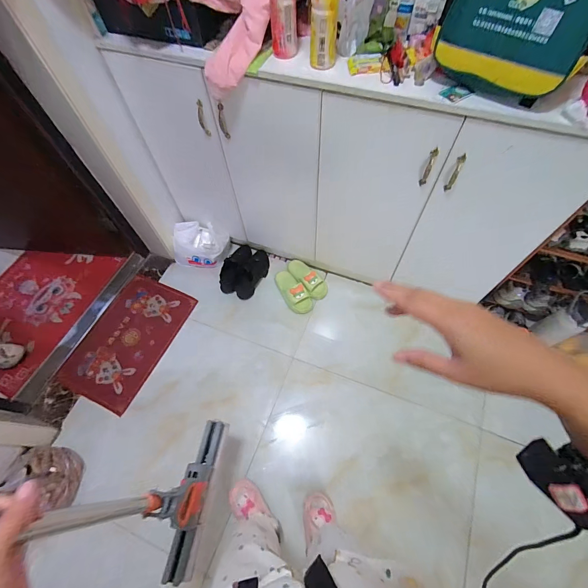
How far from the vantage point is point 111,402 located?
136.4 cm

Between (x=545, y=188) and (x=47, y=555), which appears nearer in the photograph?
(x=545, y=188)

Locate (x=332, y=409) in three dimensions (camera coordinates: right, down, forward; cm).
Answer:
(16.6, 50.0, 134.3)

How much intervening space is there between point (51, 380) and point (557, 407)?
1.83m

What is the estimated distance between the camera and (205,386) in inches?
53.08

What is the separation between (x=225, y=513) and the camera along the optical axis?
3.762 ft

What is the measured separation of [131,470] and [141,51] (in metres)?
1.45

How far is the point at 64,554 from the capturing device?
3.441 ft

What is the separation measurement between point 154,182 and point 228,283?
584 mm

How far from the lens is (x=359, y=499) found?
1.15 metres

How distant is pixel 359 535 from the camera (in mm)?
1100

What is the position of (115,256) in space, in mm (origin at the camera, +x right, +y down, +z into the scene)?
(-1046, -223, 1822)

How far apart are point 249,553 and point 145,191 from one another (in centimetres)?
143.1

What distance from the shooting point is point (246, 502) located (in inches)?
42.12

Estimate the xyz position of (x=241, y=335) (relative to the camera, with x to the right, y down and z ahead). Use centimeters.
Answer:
(-24.8, 19.9, 148.2)

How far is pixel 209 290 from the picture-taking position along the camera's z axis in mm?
1597

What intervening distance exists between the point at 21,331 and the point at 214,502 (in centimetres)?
130.6

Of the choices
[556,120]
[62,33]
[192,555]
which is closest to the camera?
[556,120]

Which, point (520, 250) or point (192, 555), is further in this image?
point (520, 250)

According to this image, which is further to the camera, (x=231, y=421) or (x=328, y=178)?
(x=231, y=421)

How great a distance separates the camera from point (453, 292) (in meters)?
1.36

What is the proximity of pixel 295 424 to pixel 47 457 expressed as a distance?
95.5 centimetres

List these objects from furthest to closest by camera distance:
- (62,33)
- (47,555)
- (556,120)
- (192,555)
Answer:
(47,555), (62,33), (192,555), (556,120)
